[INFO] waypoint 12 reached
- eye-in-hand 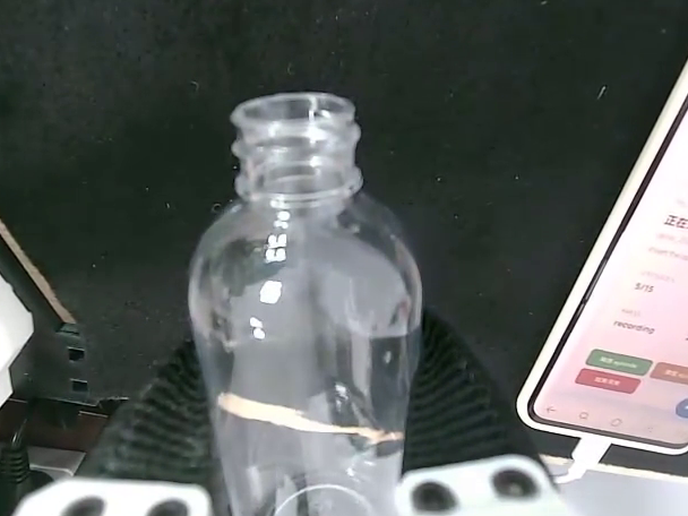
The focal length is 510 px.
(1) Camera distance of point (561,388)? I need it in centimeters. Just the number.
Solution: 20
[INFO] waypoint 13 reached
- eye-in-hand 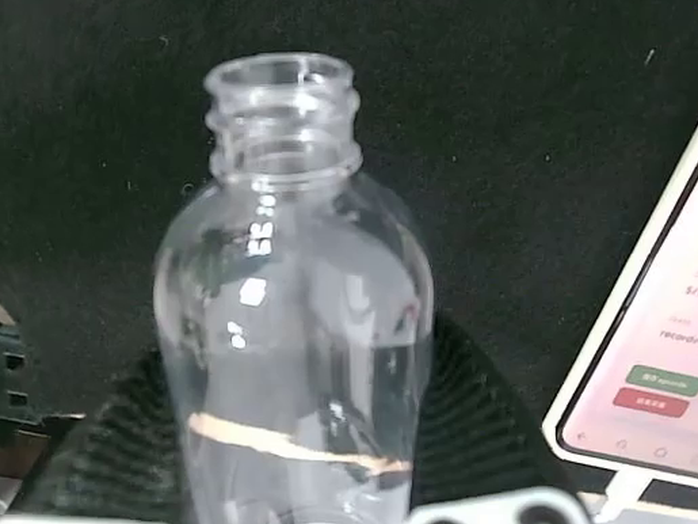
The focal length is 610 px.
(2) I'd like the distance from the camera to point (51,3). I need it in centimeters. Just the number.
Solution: 16
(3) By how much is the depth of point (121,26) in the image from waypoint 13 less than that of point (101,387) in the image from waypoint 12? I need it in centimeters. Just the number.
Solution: 7
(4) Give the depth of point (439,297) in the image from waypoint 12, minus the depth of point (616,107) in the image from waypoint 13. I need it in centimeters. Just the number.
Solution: 3
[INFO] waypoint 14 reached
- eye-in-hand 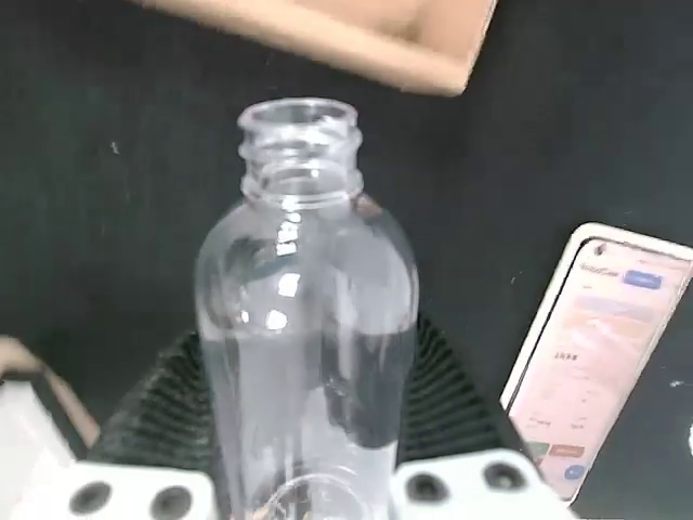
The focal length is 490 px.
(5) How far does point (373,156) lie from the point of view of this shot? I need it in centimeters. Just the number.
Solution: 20
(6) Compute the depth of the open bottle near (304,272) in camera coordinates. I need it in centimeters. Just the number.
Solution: 10
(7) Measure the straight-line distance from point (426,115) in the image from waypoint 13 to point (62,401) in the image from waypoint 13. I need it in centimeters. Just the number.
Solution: 17
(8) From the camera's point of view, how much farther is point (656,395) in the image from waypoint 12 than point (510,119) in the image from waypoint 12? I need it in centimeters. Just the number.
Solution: 4
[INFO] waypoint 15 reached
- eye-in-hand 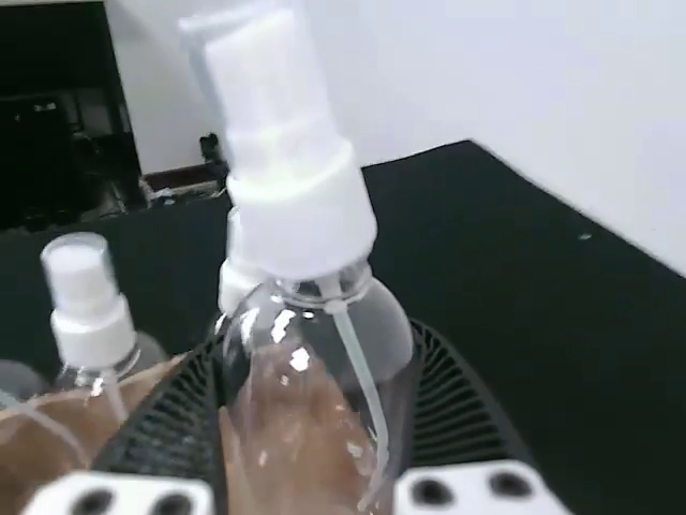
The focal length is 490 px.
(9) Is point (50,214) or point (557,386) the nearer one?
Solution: point (557,386)
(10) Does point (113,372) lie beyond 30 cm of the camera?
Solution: no
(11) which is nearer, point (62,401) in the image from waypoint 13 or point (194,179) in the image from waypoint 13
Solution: point (194,179) in the image from waypoint 13
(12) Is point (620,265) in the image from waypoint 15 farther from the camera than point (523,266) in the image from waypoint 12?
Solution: yes
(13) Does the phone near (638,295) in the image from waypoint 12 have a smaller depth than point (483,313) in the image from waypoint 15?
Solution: yes
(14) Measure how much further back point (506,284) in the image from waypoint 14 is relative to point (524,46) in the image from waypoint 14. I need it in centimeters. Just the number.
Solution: 4
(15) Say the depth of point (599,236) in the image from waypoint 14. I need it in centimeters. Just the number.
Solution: 24
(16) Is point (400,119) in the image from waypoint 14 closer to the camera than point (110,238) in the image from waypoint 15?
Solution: yes
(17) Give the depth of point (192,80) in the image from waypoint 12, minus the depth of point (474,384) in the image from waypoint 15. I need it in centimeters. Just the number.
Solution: 6
